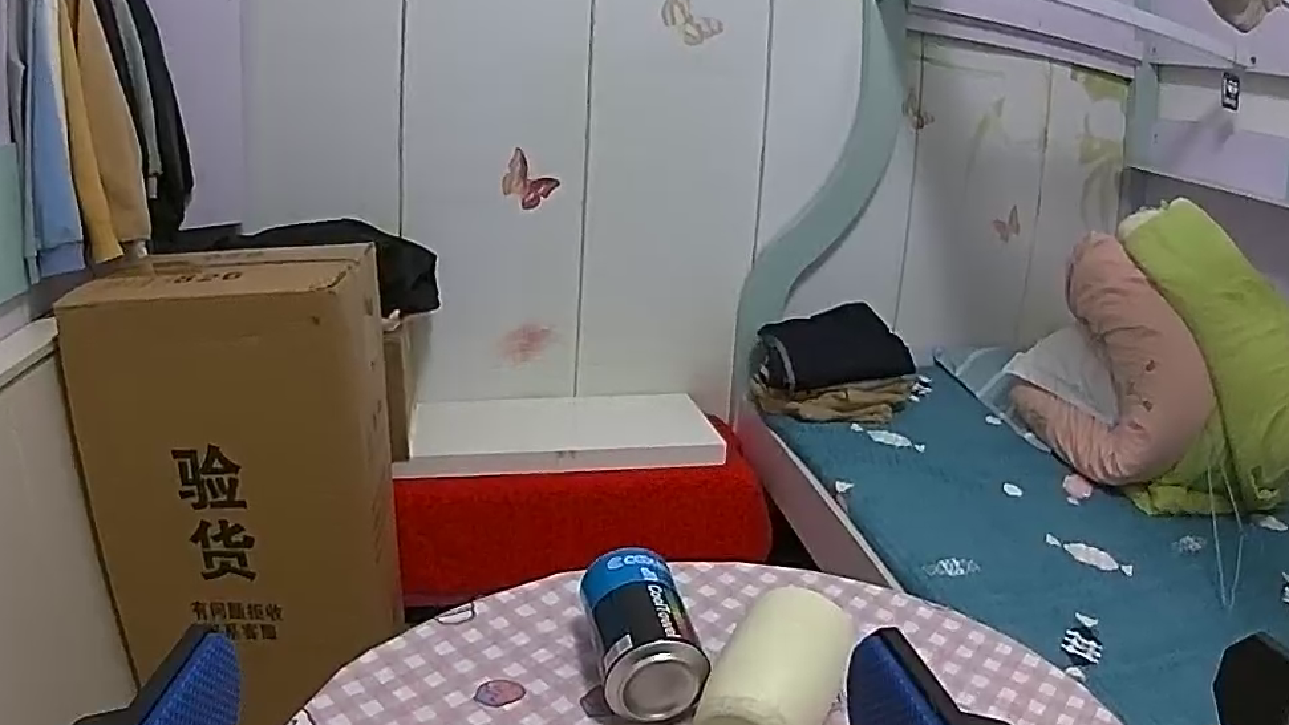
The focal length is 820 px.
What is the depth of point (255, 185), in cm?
161.0
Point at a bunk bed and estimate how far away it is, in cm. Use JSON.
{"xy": [1142, 539], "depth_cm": 113.5}
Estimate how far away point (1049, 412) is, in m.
1.475
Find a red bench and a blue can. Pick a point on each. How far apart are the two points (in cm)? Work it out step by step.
Red bench: at (584, 519), depth: about 154.0 cm
Blue can: at (644, 632), depth: about 45.9 cm
Offset in the image plane: about 8.2 cm
Depth offset = 154.0 - 45.9 = 108.1 cm
Straight-line distance = sqrt(offset in the image plane^2 + depth offset^2) = sqrt(8.2^2 + 108.1^2) = 108.4 cm
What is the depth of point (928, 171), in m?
1.725
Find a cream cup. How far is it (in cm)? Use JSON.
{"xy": [773, 681], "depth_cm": 41.1}
